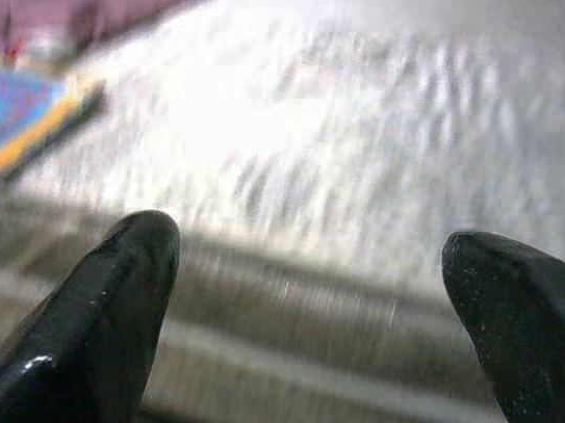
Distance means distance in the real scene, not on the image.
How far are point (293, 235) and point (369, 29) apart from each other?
0.410 m

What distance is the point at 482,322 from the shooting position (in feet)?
0.279

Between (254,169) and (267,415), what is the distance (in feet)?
0.675

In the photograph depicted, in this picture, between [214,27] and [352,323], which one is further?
[214,27]

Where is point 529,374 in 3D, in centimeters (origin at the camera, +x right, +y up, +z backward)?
(4.1, -2.7, -6.9)

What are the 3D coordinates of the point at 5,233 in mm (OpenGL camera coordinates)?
(-205, -16, -314)

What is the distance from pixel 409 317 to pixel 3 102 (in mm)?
354

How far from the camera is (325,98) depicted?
0.412 metres

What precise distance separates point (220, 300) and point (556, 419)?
0.774ft

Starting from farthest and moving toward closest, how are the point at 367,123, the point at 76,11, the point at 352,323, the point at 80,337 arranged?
the point at 76,11, the point at 367,123, the point at 352,323, the point at 80,337

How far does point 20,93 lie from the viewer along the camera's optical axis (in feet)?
1.184

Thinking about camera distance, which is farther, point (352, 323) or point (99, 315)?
point (352, 323)

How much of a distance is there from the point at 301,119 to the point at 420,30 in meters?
0.308

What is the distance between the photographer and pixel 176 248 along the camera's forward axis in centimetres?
10.3

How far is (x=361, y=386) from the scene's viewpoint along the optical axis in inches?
11.17

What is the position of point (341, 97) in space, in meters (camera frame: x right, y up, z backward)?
(0.058, 0.113, -0.415)

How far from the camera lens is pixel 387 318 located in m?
0.253

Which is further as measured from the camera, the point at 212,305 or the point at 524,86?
the point at 524,86

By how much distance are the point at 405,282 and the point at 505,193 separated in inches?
4.91

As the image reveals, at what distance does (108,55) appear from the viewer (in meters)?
0.464

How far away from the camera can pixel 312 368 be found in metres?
0.289

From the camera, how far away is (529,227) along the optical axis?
0.288 meters

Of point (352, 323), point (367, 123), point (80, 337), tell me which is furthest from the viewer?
point (367, 123)
